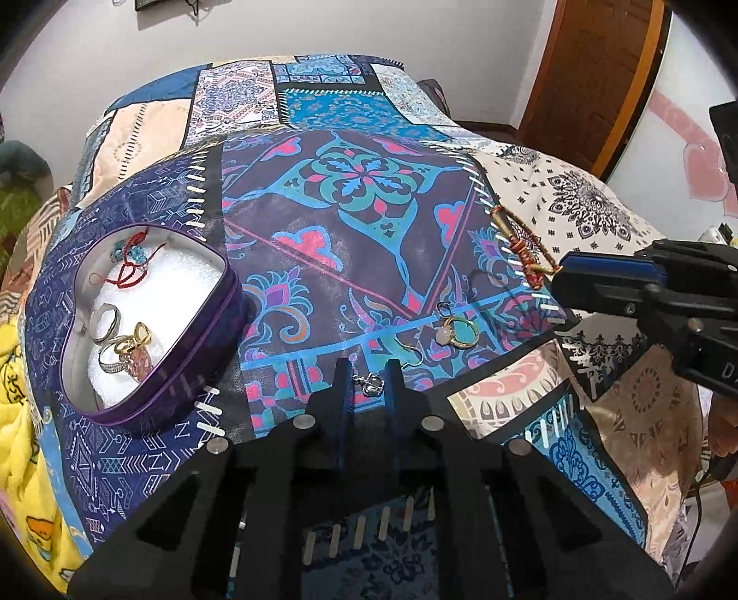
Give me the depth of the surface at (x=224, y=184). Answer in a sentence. In this image, the depth of the surface at (x=224, y=184) is roughly 154 mm.
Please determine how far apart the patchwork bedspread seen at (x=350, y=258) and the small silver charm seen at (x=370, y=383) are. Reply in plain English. Straight-line distance, the patchwork bedspread seen at (x=350, y=258) to the small silver charm seen at (x=370, y=383): 66 mm.
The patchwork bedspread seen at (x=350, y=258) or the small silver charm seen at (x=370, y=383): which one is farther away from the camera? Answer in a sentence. Ranking the patchwork bedspread seen at (x=350, y=258) and the small silver charm seen at (x=370, y=383) by depth, the farther comes out as the patchwork bedspread.
